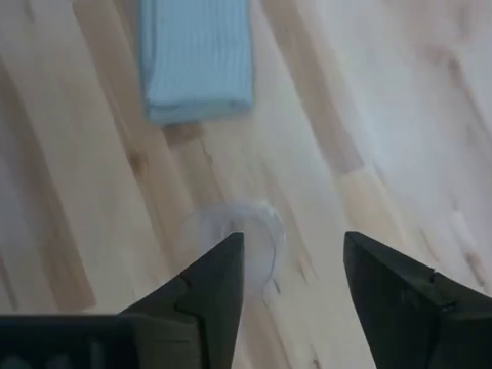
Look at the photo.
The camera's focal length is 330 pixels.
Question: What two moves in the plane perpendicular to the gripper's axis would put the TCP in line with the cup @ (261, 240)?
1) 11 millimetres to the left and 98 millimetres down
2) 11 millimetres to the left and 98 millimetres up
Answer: 1) 11 millimetres to the left and 98 millimetres down

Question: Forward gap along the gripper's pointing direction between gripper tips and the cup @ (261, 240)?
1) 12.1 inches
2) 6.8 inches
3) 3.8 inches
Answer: 2) 6.8 inches

